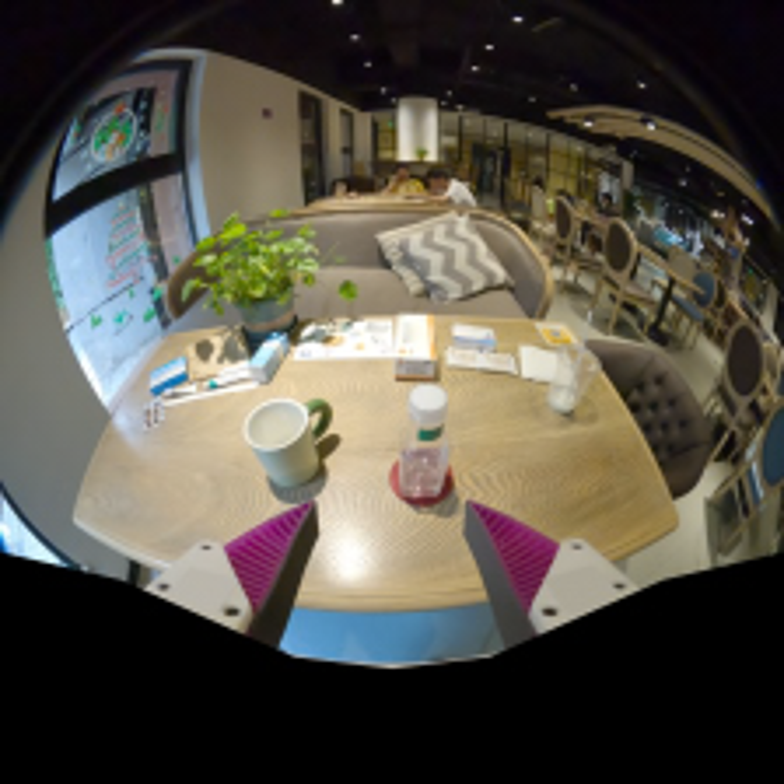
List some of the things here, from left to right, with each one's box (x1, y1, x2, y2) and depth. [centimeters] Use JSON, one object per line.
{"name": "blue and white box", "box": [150, 357, 189, 396], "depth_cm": 54.7}
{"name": "gray sofa", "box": [168, 203, 553, 318], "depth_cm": 140.9}
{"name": "green potted plant", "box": [182, 210, 357, 346], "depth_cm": 53.0}
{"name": "white mug", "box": [245, 399, 332, 486], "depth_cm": 40.7}
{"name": "blue and white box", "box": [248, 332, 290, 385], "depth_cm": 54.1}
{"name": "clear plastic bottle", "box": [399, 385, 448, 500], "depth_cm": 31.5}
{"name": "gray zigzag pillow", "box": [399, 217, 514, 301], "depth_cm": 123.4}
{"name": "blue and white box", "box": [452, 326, 497, 354], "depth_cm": 63.2}
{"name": "paper menu", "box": [518, 346, 556, 382], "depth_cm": 60.1}
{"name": "paper menu", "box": [536, 322, 578, 346], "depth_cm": 70.2}
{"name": "wooden chair", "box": [553, 196, 606, 287], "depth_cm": 234.0}
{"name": "wooden chair", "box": [588, 217, 658, 332], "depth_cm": 165.8}

